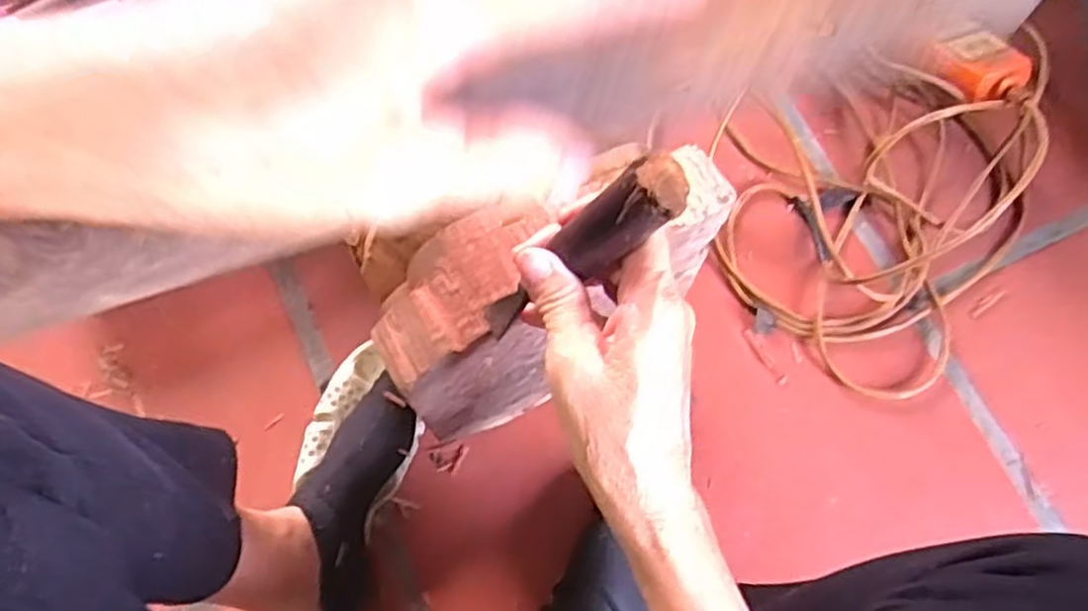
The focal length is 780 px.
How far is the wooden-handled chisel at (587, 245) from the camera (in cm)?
34.7
